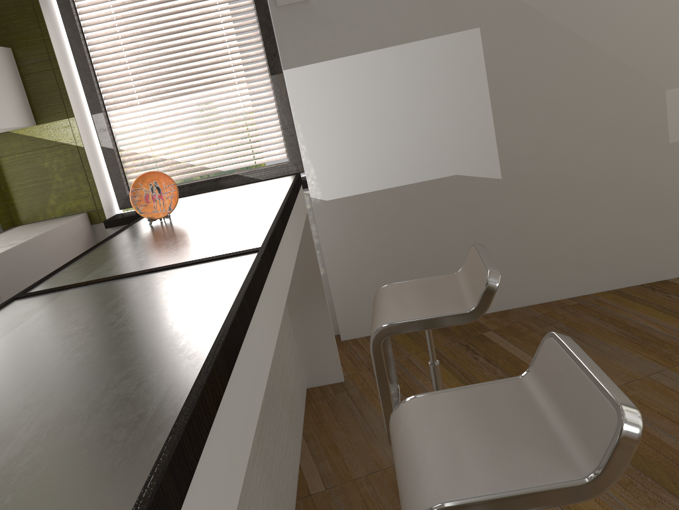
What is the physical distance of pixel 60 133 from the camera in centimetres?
343

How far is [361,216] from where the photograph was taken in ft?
11.4

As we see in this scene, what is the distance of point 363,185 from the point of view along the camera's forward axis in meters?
3.41

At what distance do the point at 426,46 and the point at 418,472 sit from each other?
2.61 m

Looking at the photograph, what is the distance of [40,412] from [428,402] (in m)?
0.85

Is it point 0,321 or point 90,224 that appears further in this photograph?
point 90,224

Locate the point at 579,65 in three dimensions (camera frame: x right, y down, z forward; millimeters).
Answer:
(1328, -1046, 3249)

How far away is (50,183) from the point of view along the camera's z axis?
11.5 ft

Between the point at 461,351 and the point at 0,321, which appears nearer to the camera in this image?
the point at 0,321

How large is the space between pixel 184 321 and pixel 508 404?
2.37 feet

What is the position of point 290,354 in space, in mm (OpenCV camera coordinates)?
(-235, 482, 2841)

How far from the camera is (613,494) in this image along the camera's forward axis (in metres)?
1.98

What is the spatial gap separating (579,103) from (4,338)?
310cm

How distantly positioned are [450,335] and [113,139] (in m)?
2.37

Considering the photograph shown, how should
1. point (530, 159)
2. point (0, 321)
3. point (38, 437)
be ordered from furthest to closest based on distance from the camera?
point (530, 159) > point (0, 321) > point (38, 437)

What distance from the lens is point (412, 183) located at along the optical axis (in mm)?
3414

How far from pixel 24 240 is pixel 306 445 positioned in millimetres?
1694

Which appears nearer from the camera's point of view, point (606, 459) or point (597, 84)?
point (606, 459)

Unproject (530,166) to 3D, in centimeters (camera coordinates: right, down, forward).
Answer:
(110, -51, 339)

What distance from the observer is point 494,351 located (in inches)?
123

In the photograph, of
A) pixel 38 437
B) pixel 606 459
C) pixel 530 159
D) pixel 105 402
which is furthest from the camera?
pixel 530 159

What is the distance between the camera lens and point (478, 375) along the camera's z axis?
2.92 meters

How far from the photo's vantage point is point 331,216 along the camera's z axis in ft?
11.3
